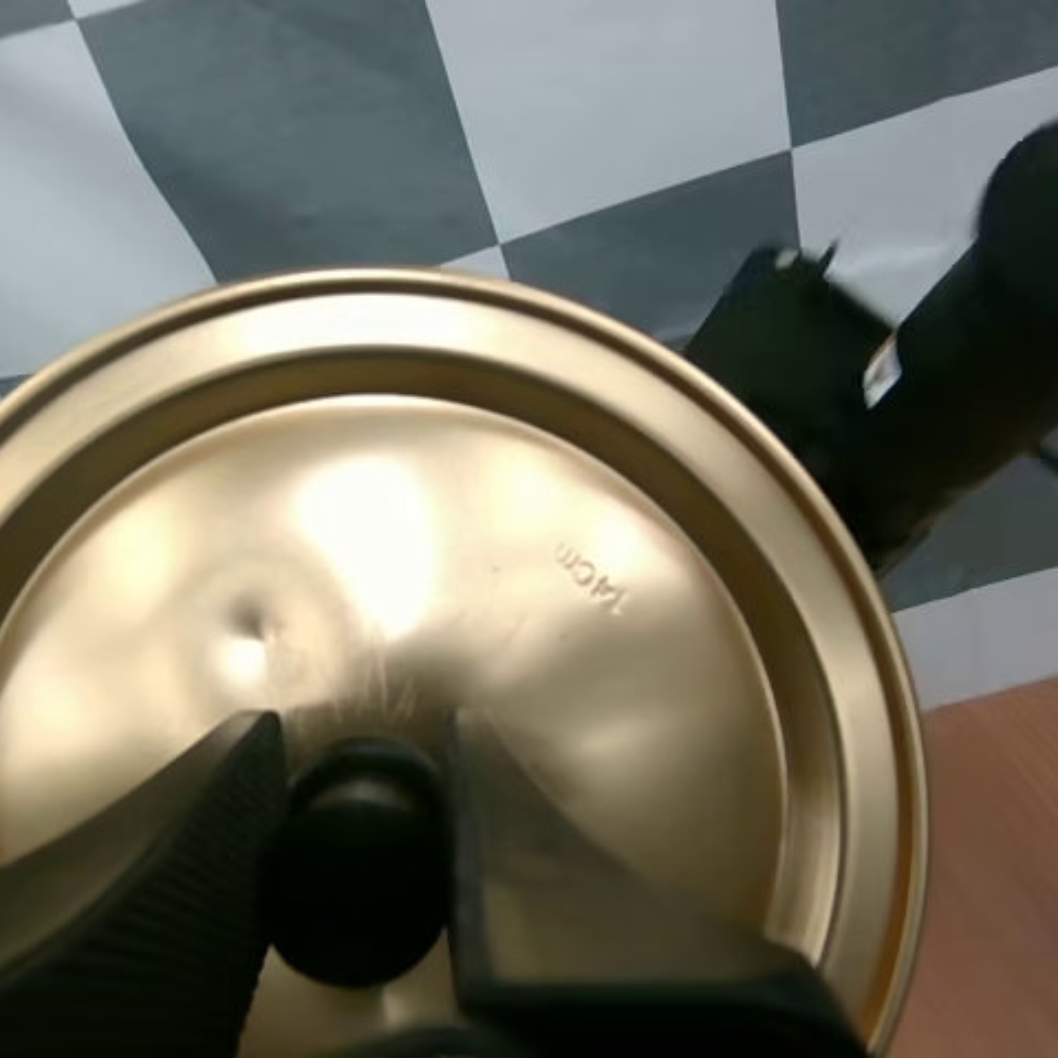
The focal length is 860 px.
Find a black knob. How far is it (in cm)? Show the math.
Location: (355, 871)
Edge pixels: (355, 741), (355, 986)
Size in pixels = 986 - 741 = 245 px
Actual size ~ 3.1 cm
Distance = focal length * actual size / size in pixels = 860 * 3.1 / 245 = 10.9 cm
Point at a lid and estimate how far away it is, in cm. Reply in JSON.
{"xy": [344, 501], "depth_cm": 14.8}
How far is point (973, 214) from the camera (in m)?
0.45
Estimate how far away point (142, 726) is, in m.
0.14
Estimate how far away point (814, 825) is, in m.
0.14
